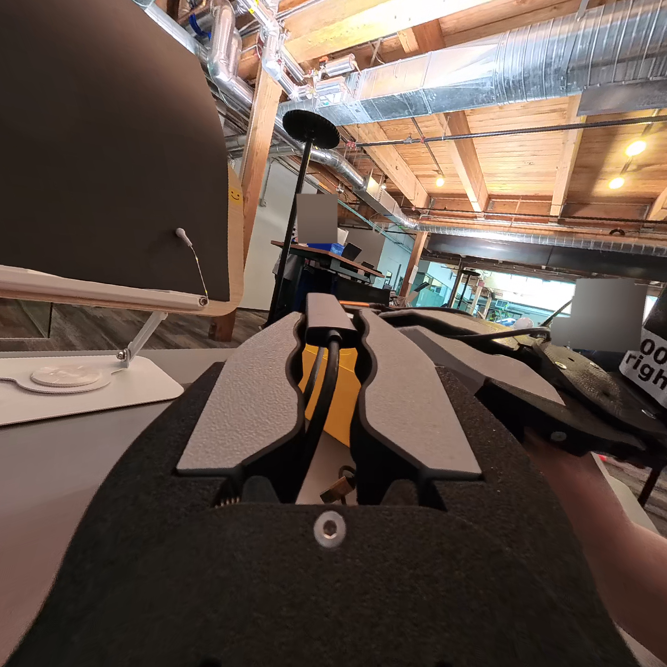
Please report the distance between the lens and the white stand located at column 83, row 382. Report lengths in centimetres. 33.6 cm
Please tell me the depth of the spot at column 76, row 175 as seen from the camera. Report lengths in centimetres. 27.1 cm
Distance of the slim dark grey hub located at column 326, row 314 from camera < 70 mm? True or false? False
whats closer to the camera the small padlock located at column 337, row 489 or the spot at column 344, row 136 The small padlock located at column 337, row 489
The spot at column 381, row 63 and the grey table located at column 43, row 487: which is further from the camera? The spot at column 381, row 63
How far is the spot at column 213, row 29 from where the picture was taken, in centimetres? 245.5 cm
